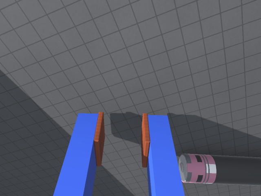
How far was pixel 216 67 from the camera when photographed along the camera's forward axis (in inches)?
4.00

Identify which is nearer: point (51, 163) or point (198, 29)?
point (198, 29)

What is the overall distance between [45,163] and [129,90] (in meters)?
0.09

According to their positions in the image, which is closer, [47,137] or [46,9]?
[46,9]

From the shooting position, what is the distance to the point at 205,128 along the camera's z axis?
12.8cm

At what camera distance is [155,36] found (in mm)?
91

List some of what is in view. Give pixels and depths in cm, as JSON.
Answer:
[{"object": "battery", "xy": [220, 169], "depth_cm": 13.0}]

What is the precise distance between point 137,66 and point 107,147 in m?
0.06

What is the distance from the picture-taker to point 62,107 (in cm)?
11.6

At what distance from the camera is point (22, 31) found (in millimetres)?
90

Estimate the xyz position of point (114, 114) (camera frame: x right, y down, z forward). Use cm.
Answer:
(-0.9, 0.9, 11.9)

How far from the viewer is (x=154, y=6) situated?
0.275ft

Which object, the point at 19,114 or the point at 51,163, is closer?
the point at 19,114

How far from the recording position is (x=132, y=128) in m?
0.13

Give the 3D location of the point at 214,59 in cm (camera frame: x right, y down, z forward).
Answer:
(4.0, -1.8, 9.9)

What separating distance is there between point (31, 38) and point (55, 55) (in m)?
0.01

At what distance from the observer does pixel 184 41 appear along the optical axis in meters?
0.09

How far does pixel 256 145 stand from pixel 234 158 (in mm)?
17
